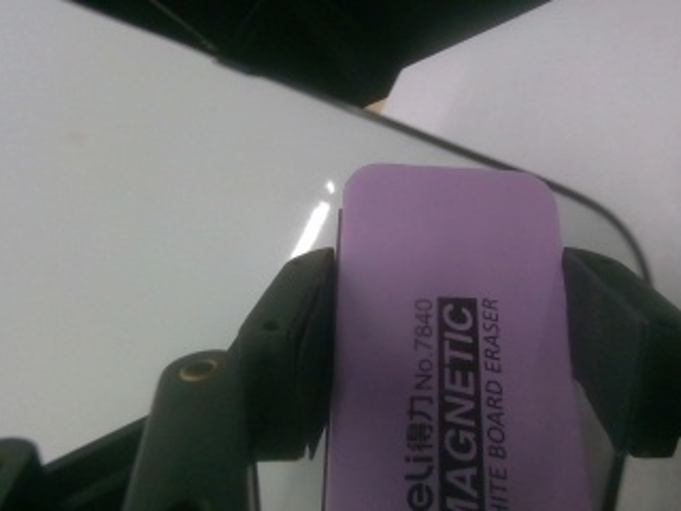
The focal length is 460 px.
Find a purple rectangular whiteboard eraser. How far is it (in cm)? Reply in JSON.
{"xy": [456, 435], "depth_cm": 8.0}
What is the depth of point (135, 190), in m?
0.127
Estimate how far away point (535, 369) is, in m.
0.085
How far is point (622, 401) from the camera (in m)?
0.072
